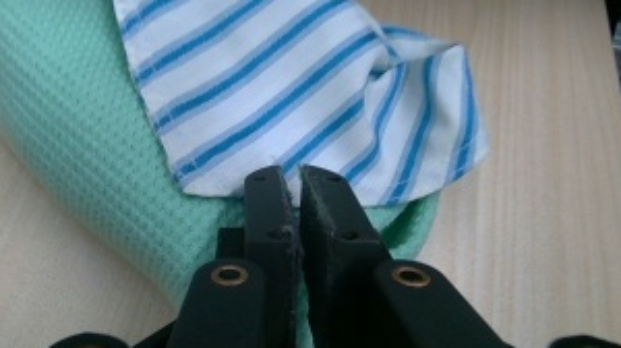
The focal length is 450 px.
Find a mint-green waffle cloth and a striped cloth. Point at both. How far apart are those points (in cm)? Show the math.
Mint-green waffle cloth: pixel (5, 1), depth ≈ 10.0 cm
Striped cloth: pixel (284, 83), depth ≈ 10.7 cm
Gap across the image ≈ 6.6 cm
Depth gap = 10.7 − 10.0 = 0.7 cm
Distance = √(gap across the image² + depth gap²) = √(6.6² + 0.7²) = 6.6 cm
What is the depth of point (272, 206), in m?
0.086
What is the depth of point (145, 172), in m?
0.093
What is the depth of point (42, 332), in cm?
11.8
